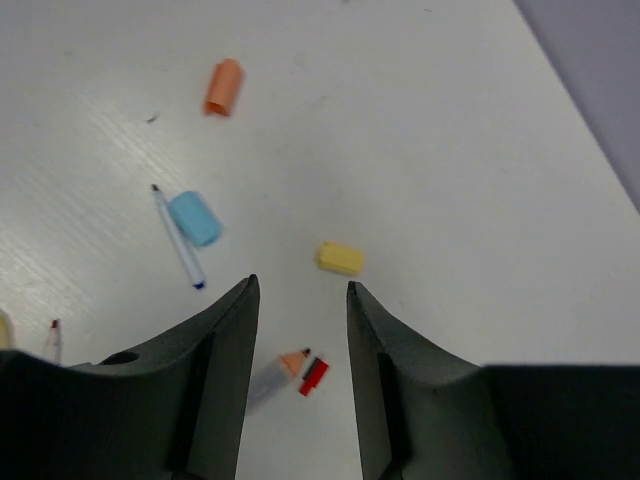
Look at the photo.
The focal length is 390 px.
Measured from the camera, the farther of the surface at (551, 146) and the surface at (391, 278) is the surface at (551, 146).
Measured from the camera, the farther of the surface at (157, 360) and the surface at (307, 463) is the surface at (307, 463).
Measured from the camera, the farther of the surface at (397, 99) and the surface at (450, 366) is the surface at (397, 99).
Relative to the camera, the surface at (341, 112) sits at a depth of 0.362 metres.
